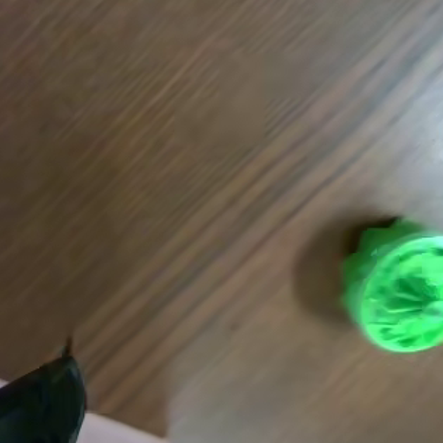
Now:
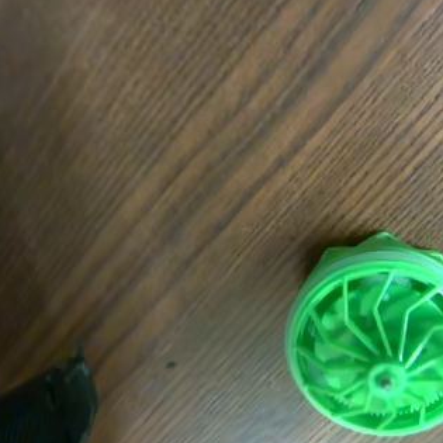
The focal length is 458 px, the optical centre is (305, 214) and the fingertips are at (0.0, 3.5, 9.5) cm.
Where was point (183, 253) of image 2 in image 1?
[258, 236]
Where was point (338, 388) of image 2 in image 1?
[394, 322]
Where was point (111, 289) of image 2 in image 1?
[190, 267]
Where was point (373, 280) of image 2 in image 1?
[420, 250]
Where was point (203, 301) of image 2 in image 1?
[269, 272]
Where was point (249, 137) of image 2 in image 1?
[325, 147]
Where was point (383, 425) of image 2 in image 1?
[414, 344]
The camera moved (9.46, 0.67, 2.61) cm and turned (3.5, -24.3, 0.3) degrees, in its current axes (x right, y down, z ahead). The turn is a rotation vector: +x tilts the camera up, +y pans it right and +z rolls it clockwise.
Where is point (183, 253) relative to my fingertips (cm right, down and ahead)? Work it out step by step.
Match in image 1: (258, 236)
Lens distortion: small
Without the rotation = (258, 236) rotated by (-3.5, 24.3, -0.3) degrees = (458, 266)
Disparity in x = 458 - 183 = 275 px
Pixels from centre = 458 - 305 = 153 px
Depth = (focal length × move right - pixels from centre × move ahead) / disparity = (458 × 9.46 - 153 × 2.61) / 275 = (4332.68 - 399.33) / 275 = 3933.35 / 275 = 14.3 cm
Right of the camera = (x - centre x) × depth / focal length = (183 - 305) × 14.3 / 458 = -3.8 cm
Down from the camera = (y - centre y) × depth / focal length = (253 - 214) × 14.3 / 458 = 1.2 cm
Offset = (right, down, depth) - fingertips = (-3.8, 1.2, 14.3) - (0.0, 3.5, 9.5) = (-3.8, -2.3, 4.8) cm
If I closed now, would that point be between the fingertips? no
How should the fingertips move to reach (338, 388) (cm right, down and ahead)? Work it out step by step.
Match in image 1: (394, 322)
Lens distortion: small
Without the rotation = (394, 322) rotated by (-3.5, 24.3, -0.3) degrees = (635, 377)
Disparity in x = 635 - 338 = 297 px
Pixels from centre = 635 - 305 = 330 px
Depth = (focal length × move right - pixels from centre × move ahead) / disparity = (458 × 9.46 - 330 × 2.61) / 297 = (4332.68 - 861.3) / 297 = 3471.38 / 297 = 11.7 cm
Right of the camera = (x - centre x) × depth / focal length = (338 - 305) × 11.7 / 458 = 0.8 cm
Down from the camera = (y - centre y) × depth / focal length = (388 - 214) × 11.7 / 458 = 4.4 cm
Offset = (right, down, depth) - fingertips = (0.8, 4.4, 11.7) - (0.0, 3.5, 9.5) = (0.8, 0.9, 2.2) cm
If I closed now, would that point be between the fingertips? no
